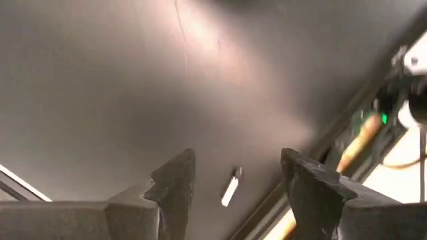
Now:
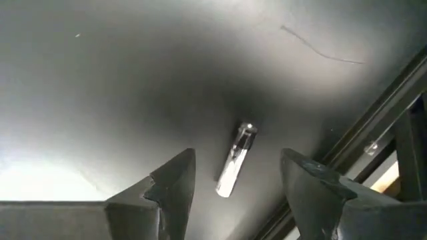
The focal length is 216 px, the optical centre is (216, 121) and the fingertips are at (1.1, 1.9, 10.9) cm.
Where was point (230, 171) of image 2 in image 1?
[230, 189]
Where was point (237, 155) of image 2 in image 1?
[235, 181]
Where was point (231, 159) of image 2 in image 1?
[231, 183]
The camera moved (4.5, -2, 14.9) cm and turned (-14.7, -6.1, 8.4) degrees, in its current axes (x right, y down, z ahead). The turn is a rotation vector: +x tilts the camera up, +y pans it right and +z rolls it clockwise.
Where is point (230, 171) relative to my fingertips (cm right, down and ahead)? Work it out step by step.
Match in image 1: (230, 189)
Lens distortion: small
Corrected for the turn = (230, 189) rotated by (14.7, 6.1, -8.4) degrees = (258, 128)
Shift in y = 128 - 171 = -43 px
Pixels from centre = 128 - 121 = 7 px
Depth = (focal length * move down - pixels from centre * move ahead) / shift = (216 * (-2) - 7 * 14.9) / (-43) = (-432 - 104.3) / (-43) = -536.3 / (-43) = 12.5 cm
Right of the camera = (x - centre x) * depth / focal length = (230 - 216) * 12.5 / 216 = 0.8 cm
Down from the camera = (y - centre y) * depth / focal length = (171 - 121) * 12.5 / 216 = 2.9 cm
Offset = (right, down, depth) - fingertips = (0.8, 2.9, 12.5) - (1.1, 1.9, 10.9) = (-0.3, 1.0, 1.6) cm
Would the fingertips close on that exact spot? maybe
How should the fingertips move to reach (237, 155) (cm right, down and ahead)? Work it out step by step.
Match in image 1: (235, 181)
Lens distortion: small
Corrected for the turn = (235, 181) rotated by (14.7, 6.1, -8.4) degrees = (262, 120)
Shift in y = 120 - 155 = -35 px
Pixels from centre = 120 - 121 = -1 px
Depth = (focal length * move down - pixels from centre * move ahead) / shift = (216 * (-2) - (-1) * 14.9) / (-35) = (-432 - (-14.9)) / (-35) = -417.1 / (-35) = 11.9 cm
Right of the camera = (x - centre x) * depth / focal length = (237 - 216) * 11.9 / 216 = 1.2 cm
Down from the camera = (y - centre y) * depth / focal length = (155 - 121) * 11.9 / 216 = 1.9 cm
Offset = (right, down, depth) - fingertips = (1.2, 1.9, 11.9) - (1.1, 1.9, 10.9) = (0.1, 0.0, 1.0) cm
Would the fingertips close on that exact spot? maybe
